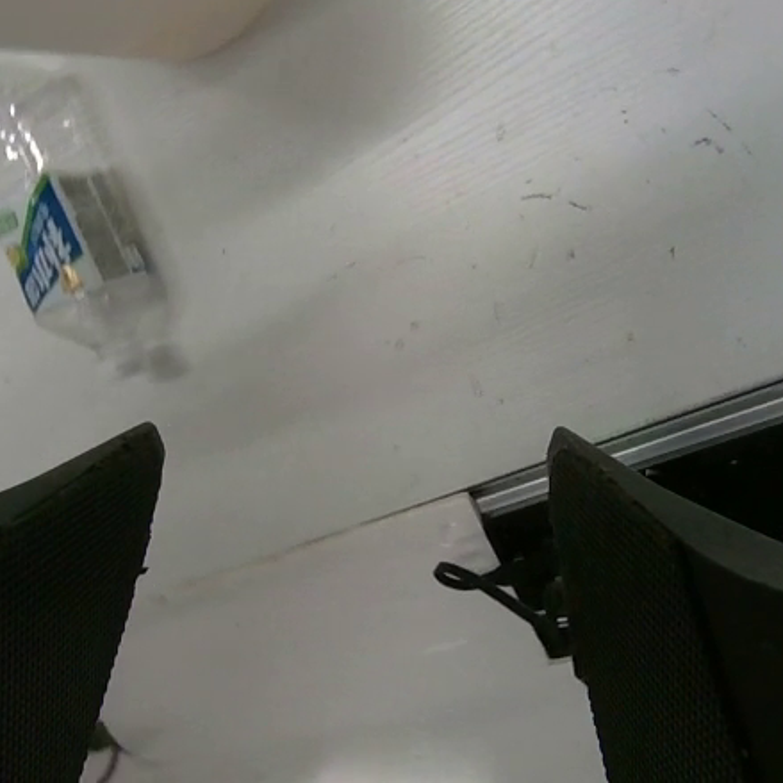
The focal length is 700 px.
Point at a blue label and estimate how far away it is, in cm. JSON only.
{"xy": [50, 243], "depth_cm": 41.0}
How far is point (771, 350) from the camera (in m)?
0.364
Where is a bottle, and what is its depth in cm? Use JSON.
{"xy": [18, 123], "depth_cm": 45.6}
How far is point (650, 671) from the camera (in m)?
0.091
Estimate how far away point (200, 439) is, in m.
0.496
